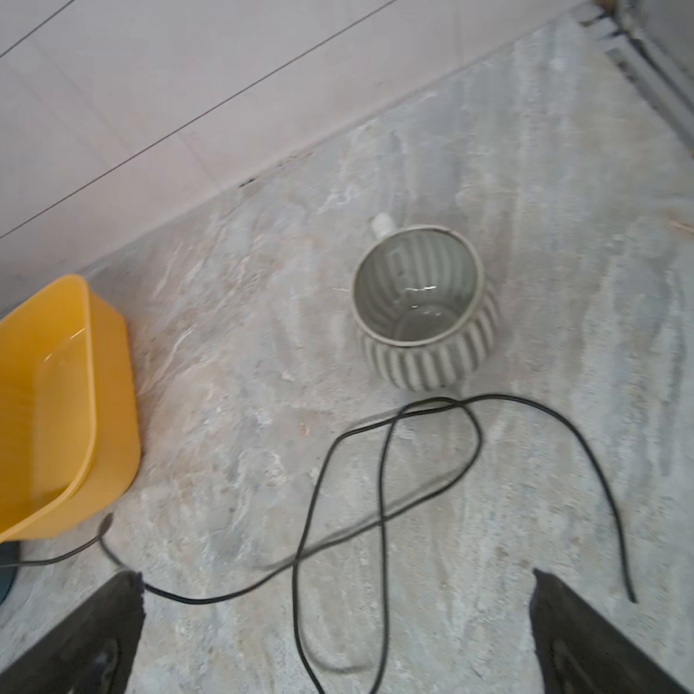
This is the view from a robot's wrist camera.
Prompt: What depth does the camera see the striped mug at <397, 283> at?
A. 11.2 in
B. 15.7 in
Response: A.

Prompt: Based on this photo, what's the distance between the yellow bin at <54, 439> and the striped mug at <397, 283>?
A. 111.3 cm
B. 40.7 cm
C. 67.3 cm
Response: B.

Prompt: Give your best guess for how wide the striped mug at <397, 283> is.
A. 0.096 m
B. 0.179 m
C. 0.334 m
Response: A.

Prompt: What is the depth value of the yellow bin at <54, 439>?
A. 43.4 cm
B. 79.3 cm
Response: A.

